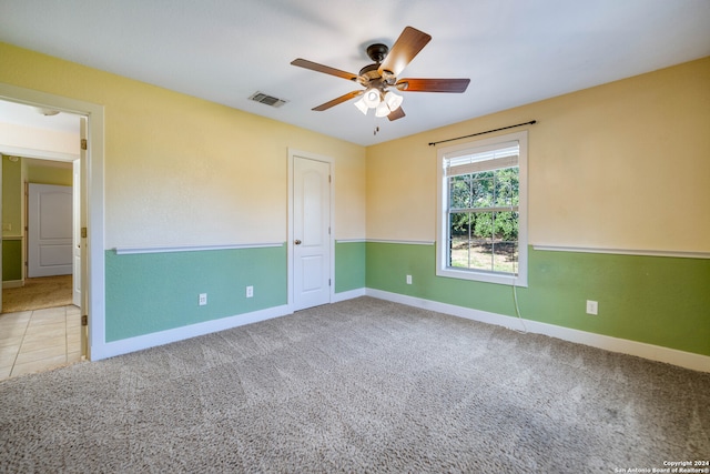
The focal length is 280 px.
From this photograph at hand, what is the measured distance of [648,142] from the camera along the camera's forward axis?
7.91 feet

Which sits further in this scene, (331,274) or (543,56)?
(331,274)

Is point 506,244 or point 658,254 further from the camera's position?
point 506,244

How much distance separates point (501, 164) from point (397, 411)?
9.08ft

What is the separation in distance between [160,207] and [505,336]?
12.0ft

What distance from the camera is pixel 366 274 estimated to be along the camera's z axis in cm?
472

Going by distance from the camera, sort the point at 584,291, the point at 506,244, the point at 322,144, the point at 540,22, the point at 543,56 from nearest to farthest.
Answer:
the point at 540,22 → the point at 543,56 → the point at 584,291 → the point at 506,244 → the point at 322,144

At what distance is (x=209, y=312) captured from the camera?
3.03 meters

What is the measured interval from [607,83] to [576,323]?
2.24 metres

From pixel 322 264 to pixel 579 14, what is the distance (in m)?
3.50

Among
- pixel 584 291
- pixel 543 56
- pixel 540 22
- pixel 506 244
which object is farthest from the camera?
pixel 506 244

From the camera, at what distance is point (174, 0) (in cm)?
166

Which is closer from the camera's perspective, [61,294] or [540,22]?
[540,22]

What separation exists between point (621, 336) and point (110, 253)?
4582 mm

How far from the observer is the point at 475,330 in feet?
10.2

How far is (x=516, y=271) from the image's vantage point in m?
3.17

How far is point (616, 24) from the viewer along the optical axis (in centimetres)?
183

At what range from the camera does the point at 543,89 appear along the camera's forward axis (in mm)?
2682

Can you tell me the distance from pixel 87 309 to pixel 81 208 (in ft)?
2.85

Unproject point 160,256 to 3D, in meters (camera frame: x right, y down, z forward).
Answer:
(-1.87, 0.19, 2.72)

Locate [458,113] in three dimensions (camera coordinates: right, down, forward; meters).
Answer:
(1.19, -1.42, 3.27)

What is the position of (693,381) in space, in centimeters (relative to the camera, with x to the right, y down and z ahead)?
(246, 105, 206)

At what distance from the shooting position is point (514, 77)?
2.46 meters
